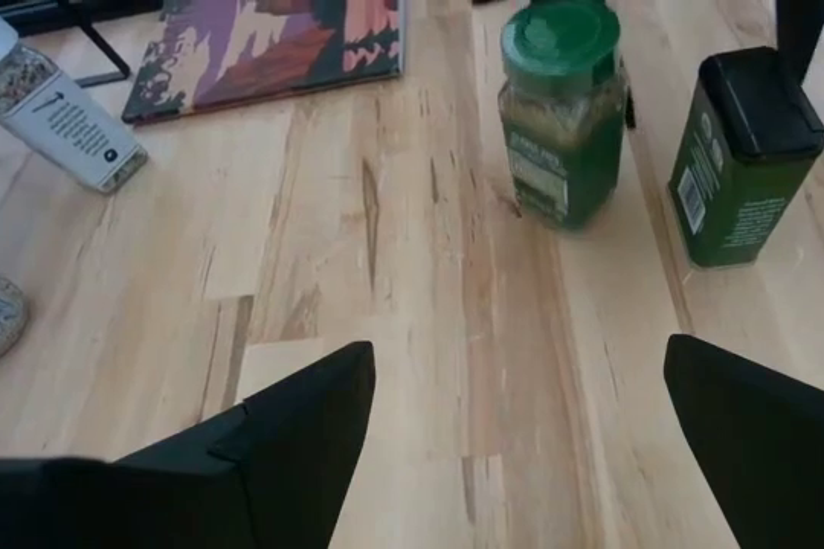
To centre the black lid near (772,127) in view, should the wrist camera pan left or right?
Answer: right
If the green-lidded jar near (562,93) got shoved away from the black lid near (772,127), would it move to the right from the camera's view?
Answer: no
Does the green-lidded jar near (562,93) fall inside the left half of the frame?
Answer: no
